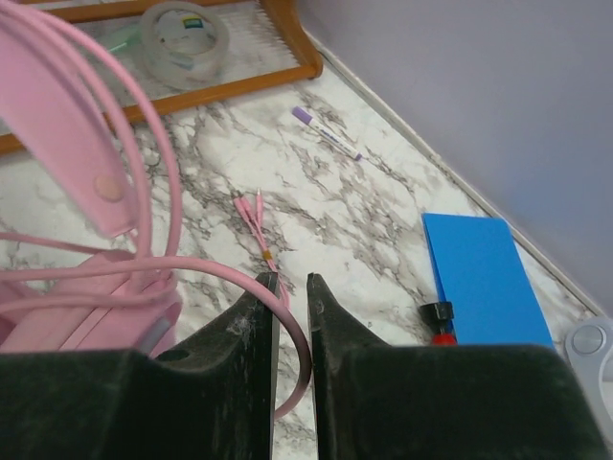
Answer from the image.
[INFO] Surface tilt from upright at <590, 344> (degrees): 3
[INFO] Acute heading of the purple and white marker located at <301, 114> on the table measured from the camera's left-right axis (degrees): 33
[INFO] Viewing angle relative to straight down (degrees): 29
